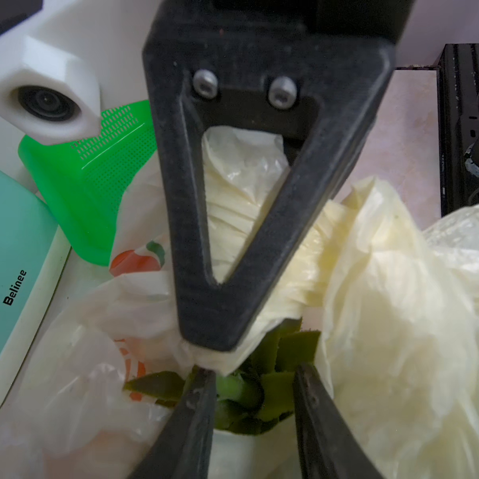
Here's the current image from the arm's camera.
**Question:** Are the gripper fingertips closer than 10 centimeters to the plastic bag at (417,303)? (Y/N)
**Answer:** Y.

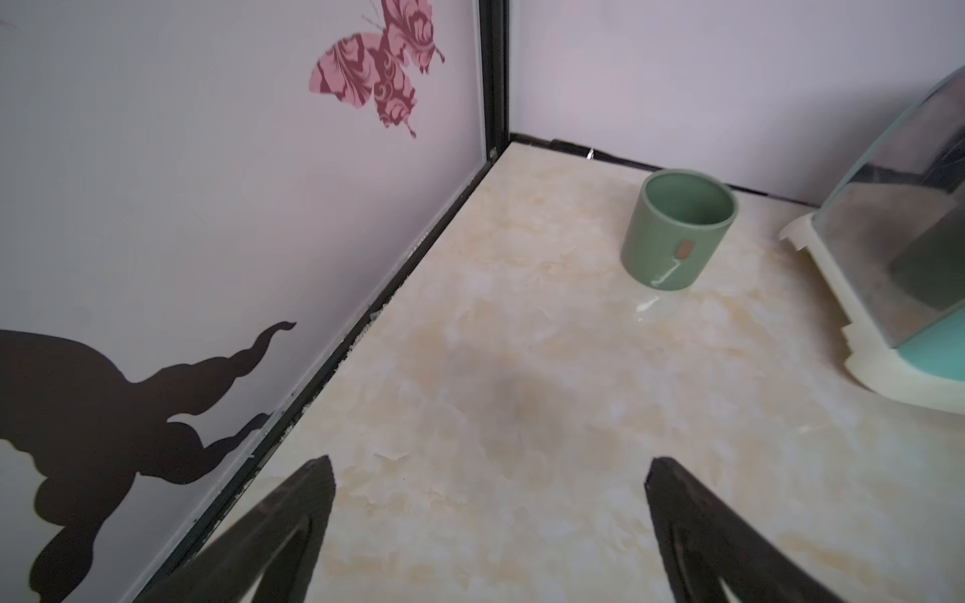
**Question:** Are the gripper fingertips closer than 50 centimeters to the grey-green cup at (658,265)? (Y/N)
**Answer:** Y.

